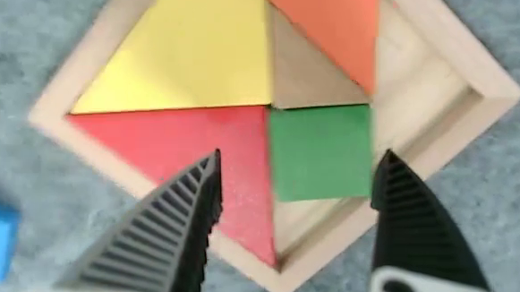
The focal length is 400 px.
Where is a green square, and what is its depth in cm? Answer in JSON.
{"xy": [319, 153], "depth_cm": 14.8}
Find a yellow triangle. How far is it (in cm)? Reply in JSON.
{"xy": [202, 38], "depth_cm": 13.6}
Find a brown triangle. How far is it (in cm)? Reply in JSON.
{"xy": [304, 68], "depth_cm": 13.7}
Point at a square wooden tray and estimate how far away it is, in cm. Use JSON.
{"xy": [488, 93], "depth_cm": 13.4}
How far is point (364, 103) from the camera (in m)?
0.14
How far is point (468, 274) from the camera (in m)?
0.08
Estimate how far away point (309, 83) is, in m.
0.14
